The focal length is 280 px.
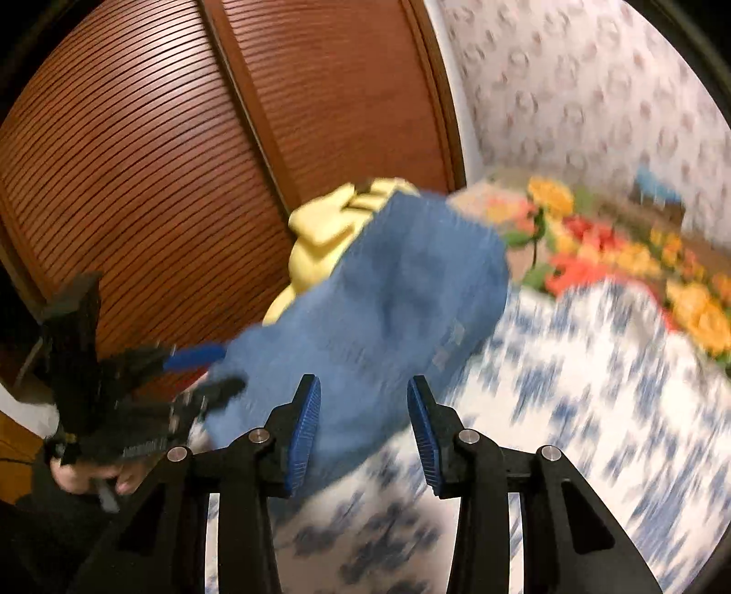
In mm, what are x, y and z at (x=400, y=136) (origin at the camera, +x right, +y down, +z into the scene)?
(124, -555, 766)

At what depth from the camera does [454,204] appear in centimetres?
85.8

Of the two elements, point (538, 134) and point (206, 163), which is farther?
point (538, 134)

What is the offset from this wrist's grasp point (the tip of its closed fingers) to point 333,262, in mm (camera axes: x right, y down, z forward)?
(-46, -118, 327)

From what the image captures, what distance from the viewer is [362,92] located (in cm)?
61.8

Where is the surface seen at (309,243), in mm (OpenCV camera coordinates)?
(-84, -113, 448)

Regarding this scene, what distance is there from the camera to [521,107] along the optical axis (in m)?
1.184

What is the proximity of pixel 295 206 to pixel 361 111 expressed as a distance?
0.337m

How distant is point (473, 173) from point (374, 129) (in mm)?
1466

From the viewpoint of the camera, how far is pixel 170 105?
14.69 inches

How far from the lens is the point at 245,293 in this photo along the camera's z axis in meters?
0.685

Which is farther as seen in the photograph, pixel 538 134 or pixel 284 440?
pixel 538 134

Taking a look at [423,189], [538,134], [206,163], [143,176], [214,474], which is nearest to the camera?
[214,474]

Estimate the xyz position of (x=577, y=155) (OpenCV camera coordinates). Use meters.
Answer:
(1.270, -0.930, 1.118)

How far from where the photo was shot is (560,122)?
106.6cm

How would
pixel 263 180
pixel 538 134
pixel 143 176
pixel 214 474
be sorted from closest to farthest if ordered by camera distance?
pixel 214 474, pixel 143 176, pixel 263 180, pixel 538 134

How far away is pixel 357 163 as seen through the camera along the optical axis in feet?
2.338

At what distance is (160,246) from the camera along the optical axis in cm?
49.8

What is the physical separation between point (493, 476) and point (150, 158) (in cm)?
68.7

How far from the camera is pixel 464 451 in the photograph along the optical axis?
73mm

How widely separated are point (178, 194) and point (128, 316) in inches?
11.75

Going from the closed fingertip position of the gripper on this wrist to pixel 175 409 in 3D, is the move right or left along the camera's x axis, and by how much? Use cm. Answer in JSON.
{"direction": "left", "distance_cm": 12.6}

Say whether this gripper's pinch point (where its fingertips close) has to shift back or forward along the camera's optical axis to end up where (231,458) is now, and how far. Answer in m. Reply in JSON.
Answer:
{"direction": "back", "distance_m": 0.062}

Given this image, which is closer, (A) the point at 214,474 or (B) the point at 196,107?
(A) the point at 214,474

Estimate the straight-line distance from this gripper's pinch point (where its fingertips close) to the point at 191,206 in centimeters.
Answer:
59.7

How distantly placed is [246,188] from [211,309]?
30.2 cm

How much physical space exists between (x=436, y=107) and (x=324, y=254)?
79.0 centimetres
